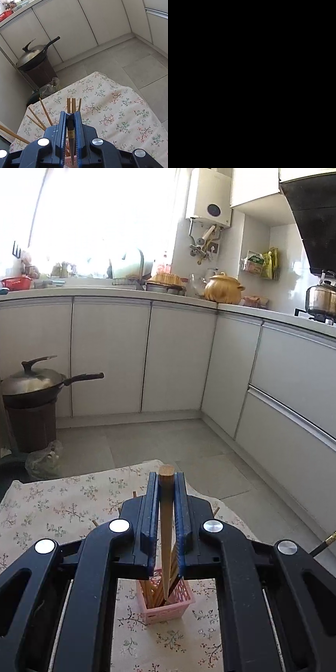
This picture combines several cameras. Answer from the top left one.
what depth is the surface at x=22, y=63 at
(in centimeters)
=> 100.6 centimeters.
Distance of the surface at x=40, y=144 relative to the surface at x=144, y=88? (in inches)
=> 35.2 inches.
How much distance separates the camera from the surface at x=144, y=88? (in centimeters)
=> 85.4 centimeters.
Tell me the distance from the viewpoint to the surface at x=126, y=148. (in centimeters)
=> 37.5 centimeters.
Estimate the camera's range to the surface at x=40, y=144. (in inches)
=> 3.0 inches.
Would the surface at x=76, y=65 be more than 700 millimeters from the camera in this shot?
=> Yes.
